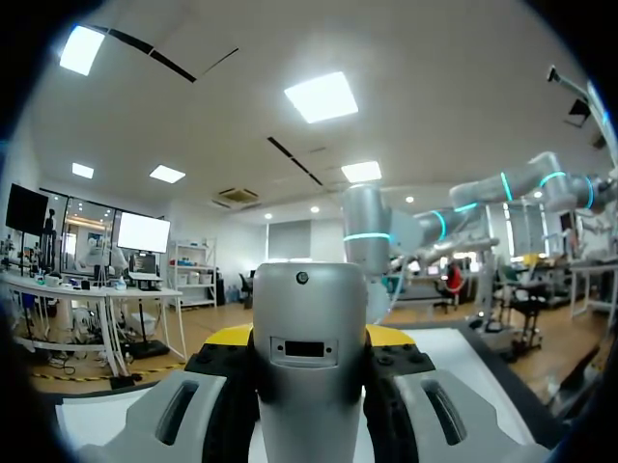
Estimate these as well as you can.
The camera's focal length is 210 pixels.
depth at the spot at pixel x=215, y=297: 177.0 inches
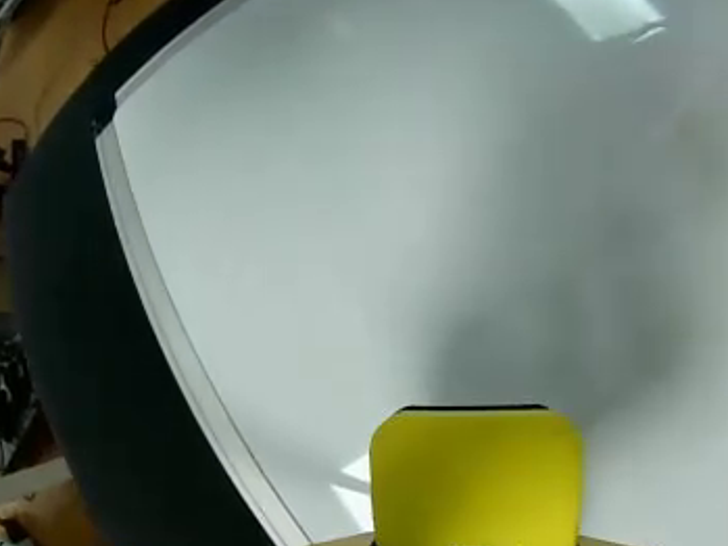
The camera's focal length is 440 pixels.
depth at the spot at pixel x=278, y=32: 8.3 inches
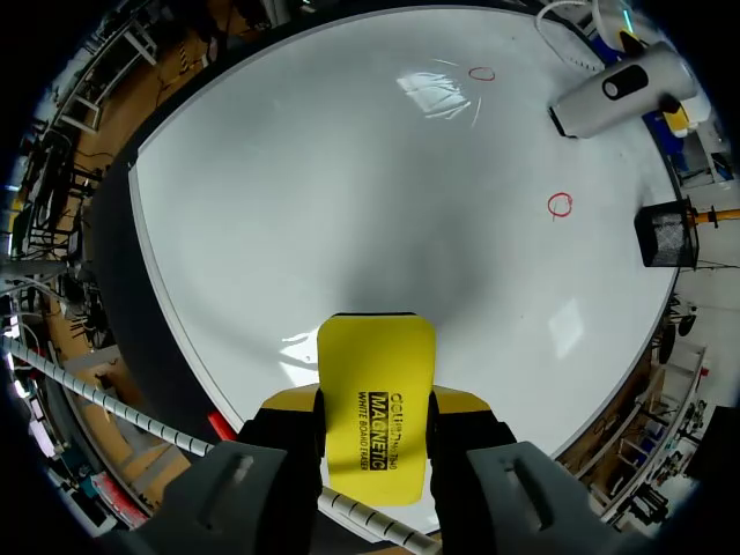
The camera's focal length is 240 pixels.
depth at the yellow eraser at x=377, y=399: 3.6 inches
